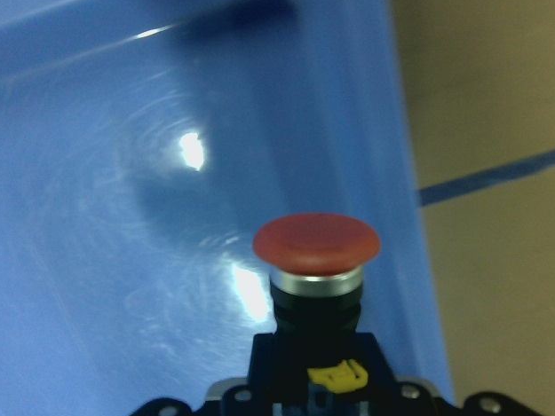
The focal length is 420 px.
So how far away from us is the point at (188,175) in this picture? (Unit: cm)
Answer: That's 18.8 centimeters.
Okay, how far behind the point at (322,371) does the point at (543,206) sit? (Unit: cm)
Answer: Approximately 8.8 centimeters.
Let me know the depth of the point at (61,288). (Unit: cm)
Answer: Approximately 20.4 centimeters.
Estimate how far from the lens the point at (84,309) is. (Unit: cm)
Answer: It's 20.9 centimeters away.
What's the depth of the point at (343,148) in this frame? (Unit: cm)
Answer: Somewhere near 18.8 centimeters.
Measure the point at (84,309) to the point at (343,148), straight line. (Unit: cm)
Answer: 15.0 centimeters
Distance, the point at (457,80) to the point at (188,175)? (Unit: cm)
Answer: Close to 12.7 centimeters.
